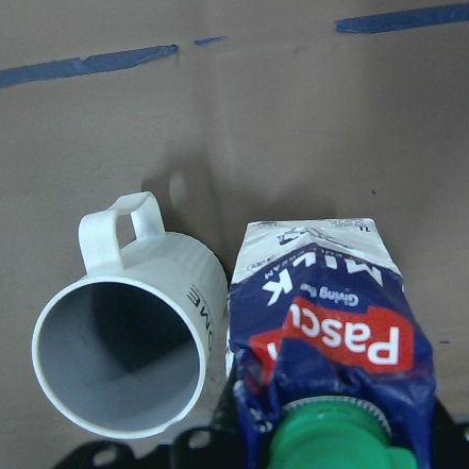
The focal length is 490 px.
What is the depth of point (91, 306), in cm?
27.8
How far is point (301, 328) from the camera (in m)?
0.142
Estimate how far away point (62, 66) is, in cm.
29.6
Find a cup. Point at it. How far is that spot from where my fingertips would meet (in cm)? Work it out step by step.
Where the fingertips would meet: pixel (322, 391), depth ≈ 16.0 cm
Cup: pixel (121, 344), depth ≈ 30.2 cm
Forward = object depth - fingertip depth = 30.2 - 16.0 = 14.2 cm
Right of the fingertips ≈ -11.2 cm
Down from the fingertips ≈ 2.2 cm
Distance = sqrt(forward^2 + right^2 + down^2) = sqrt(14.2^2 + (-11.2)^2 + 2.2^2) = 18.2 cm
